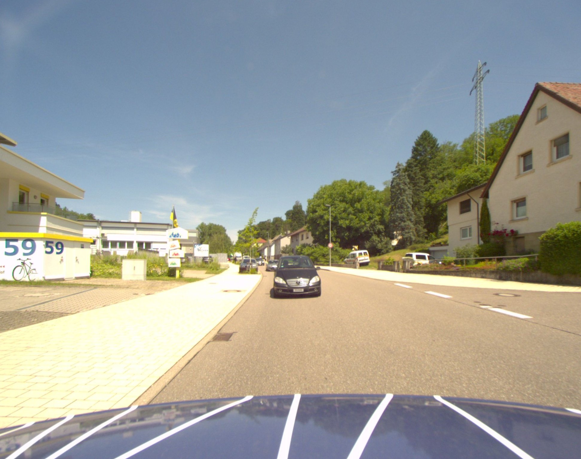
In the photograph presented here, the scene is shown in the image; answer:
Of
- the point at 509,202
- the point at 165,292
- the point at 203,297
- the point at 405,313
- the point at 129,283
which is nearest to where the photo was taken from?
the point at 405,313

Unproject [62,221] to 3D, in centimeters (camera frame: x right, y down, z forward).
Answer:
(-1828, -51, 2265)

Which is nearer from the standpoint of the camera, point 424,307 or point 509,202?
point 424,307

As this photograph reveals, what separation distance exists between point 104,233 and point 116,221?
265 centimetres

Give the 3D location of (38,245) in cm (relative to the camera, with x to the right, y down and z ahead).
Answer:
(-1055, 74, 1173)

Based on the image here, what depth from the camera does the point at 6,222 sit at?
19979mm

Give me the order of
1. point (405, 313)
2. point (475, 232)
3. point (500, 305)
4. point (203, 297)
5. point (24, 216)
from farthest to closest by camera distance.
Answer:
1. point (475, 232)
2. point (24, 216)
3. point (203, 297)
4. point (500, 305)
5. point (405, 313)

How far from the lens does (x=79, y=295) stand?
10104 mm

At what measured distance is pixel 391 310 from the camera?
7.67m

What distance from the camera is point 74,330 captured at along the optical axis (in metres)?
5.76

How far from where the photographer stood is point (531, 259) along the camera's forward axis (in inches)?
566

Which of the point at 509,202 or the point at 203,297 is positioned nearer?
the point at 203,297

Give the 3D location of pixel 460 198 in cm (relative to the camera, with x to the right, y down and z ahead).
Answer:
(1721, -305, 2745)

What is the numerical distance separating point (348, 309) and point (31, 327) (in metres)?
7.68

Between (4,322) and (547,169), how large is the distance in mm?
23471

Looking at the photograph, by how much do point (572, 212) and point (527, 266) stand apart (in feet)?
15.0

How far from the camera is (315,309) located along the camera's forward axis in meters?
8.13

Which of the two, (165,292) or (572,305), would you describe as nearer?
(572,305)

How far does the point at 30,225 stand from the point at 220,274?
1368 cm

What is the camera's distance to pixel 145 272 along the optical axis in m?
14.7

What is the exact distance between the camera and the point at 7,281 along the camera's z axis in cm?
1149

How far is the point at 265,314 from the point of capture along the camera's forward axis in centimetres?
767

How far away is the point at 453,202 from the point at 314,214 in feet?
67.8
